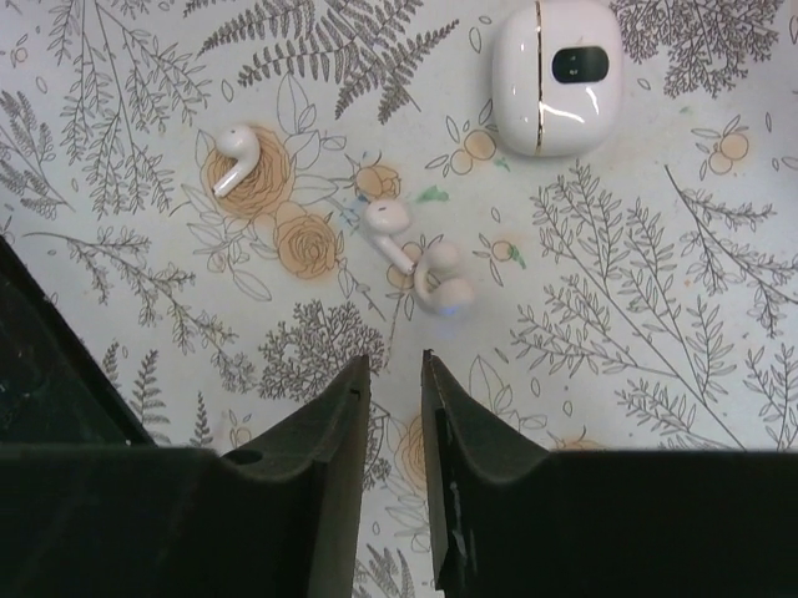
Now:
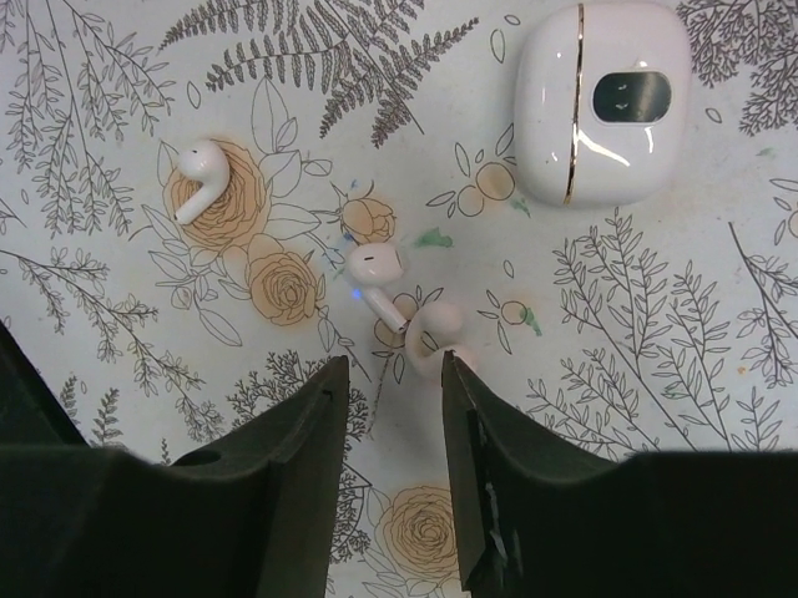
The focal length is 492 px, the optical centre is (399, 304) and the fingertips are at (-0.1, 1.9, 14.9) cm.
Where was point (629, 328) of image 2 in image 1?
[596, 256]
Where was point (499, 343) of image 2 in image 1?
[491, 278]
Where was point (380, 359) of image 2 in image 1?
[393, 300]
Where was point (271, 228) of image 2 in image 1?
[295, 196]
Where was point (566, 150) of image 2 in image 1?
[535, 111]
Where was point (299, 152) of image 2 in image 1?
[318, 132]
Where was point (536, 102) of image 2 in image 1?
[509, 75]
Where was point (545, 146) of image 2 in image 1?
[518, 108]
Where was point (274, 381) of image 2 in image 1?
[301, 329]
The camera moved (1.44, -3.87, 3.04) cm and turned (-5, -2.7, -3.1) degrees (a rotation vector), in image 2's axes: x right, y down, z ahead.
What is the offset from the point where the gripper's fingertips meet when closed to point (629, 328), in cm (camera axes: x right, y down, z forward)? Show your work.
Match in image 1: (596, 256)
Lens distortion: small
Without the rotation = (596, 256) rotated by (5, 2.7, 3.1) degrees = (630, 223)
Disparity in y = 223 - 328 = -105 px
Pixels from centre = 223 - 304 = -81 px
Depth = (focal length · move down - pixels from centre · move ahead) / disparity = (492 · (-3.87) - (-81) · 3.04) / (-105) = (-1904.04 - (-246.24)) / (-105) = -1657.8 / (-105) = 15.8 cm
Right of the camera = (x - centre x) · depth / focal length = (629 - 399) · 15.8 / 492 = 7.4 cm
Down from the camera = (y - centre y) · depth / focal length = (328 - 304) · 15.8 / 492 = 0.8 cm
Offset = (right, down, depth) - fingertips = (7.4, 0.8, 15.8) - (-0.1, 1.9, 14.9) = (7.5, -1.1, 0.9) cm
Would closing now pinch that exact spot? no
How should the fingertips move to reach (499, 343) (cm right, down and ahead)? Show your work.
Match in image 1: (491, 278)
Lens distortion: small
Without the rotation = (491, 278) rotated by (5, 2.7, 3.1) degrees = (519, 240)
Disparity in y = 240 - 343 = -103 px
Pixels from centre = 240 - 304 = -64 px
Depth = (focal length · move down - pixels from centre · move ahead) / disparity = (492 · (-3.87) - (-64) · 3.04) / (-103) = (-1904.04 - (-194.56)) / (-103) = -1709.48 / (-103) = 16.6 cm
Right of the camera = (x - centre x) · depth / focal length = (499 - 399) · 16.6 / 492 = 3.4 cm
Down from the camera = (y - centre y) · depth / focal length = (343 - 304) · 16.6 / 492 = 1.3 cm
Offset = (right, down, depth) - fingertips = (3.4, 1.3, 16.6) - (-0.1, 1.9, 14.9) = (3.5, -0.6, 1.7) cm
Would closing now pinch that exact spot? maybe
